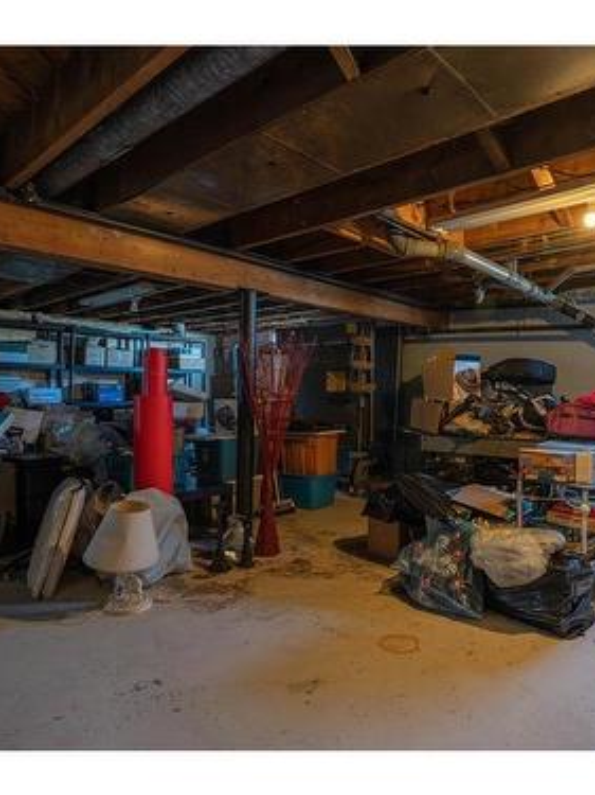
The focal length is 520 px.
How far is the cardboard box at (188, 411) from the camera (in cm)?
502.1
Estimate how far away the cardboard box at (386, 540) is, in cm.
367.0
